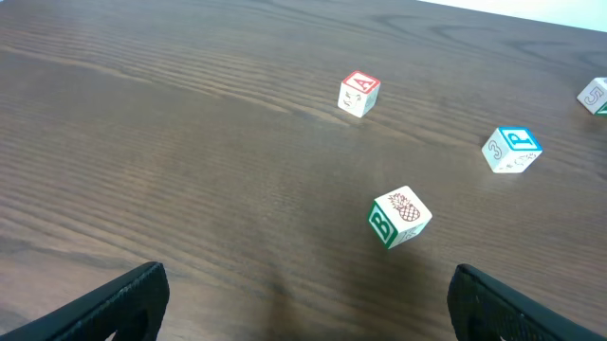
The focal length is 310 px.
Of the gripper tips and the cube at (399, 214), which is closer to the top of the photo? The cube at (399, 214)
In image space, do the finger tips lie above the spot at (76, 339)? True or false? True
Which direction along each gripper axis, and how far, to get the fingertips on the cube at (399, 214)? Right: 6.5 centimetres, down: 4.8 centimetres, forward: 10.6 centimetres
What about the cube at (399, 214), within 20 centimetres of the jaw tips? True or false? True
